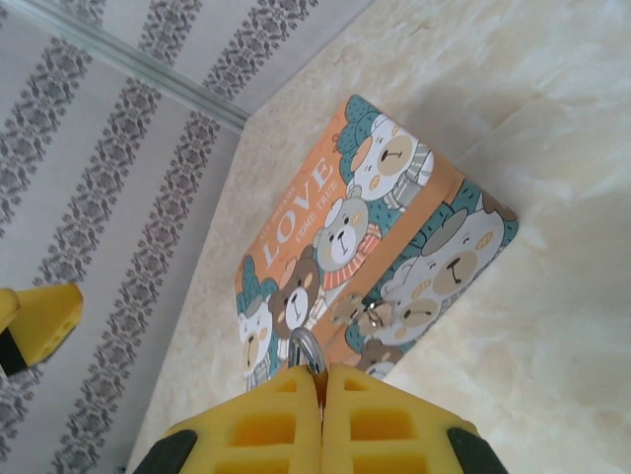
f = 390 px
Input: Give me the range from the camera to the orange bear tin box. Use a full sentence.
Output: The z-distance from the camera to the orange bear tin box is 18.3 centimetres.
